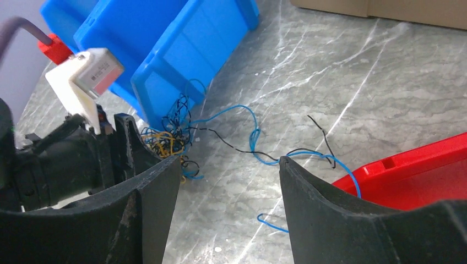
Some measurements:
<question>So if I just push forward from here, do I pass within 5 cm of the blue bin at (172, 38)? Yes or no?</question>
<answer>no</answer>
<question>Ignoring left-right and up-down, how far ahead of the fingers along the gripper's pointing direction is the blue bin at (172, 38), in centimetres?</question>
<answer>The blue bin at (172, 38) is 15.8 cm ahead.</answer>
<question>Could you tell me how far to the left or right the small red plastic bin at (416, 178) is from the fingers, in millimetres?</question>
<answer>171 mm to the right.</answer>
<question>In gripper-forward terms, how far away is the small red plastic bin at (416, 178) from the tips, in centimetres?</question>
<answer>About 2.7 cm, forward only.</answer>
